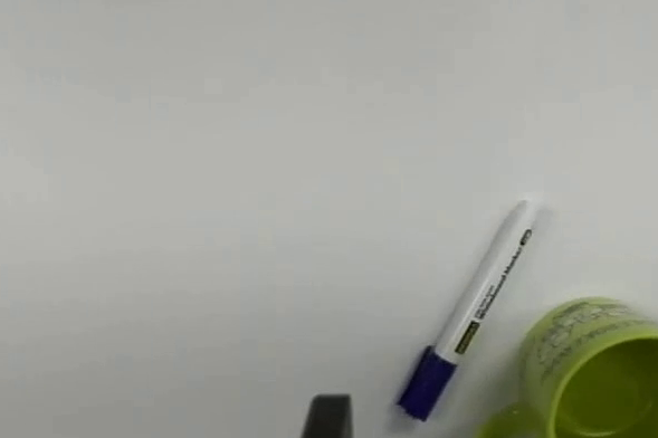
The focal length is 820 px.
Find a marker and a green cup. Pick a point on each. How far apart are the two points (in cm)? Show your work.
Marker: pixel (441, 358), depth ≈ 44.0 cm
Green cup: pixel (620, 419), depth ≈ 45.6 cm
Difference in the image plane ≈ 10.6 cm
Depth difference = 45.6 − 44.0 = 1.6 cm
Distance = √(difference in the image plane² + depth difference²) = √(10.6² + 1.6²) = 10.7 cm
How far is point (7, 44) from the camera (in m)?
0.411
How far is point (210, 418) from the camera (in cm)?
45.8
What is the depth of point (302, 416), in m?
0.460
